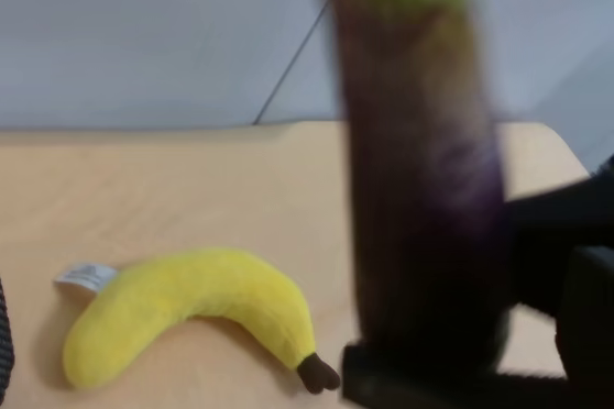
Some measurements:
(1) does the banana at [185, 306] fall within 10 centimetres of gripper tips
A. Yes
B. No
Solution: B
